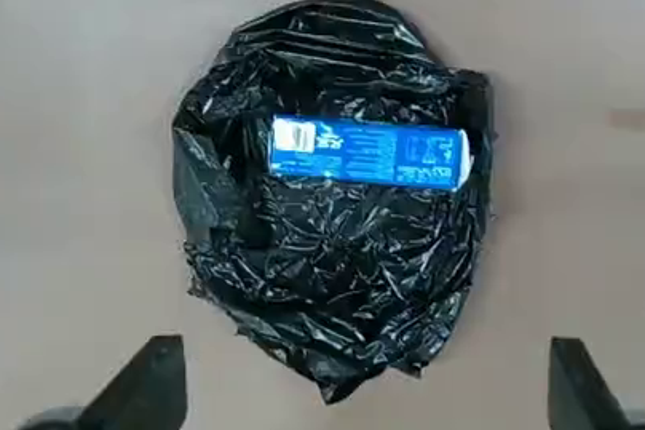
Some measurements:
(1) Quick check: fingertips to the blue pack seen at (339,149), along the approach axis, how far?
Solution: 0.42m
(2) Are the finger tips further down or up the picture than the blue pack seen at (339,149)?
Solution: down
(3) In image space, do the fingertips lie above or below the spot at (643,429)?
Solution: above
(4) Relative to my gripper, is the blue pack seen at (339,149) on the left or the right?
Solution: left
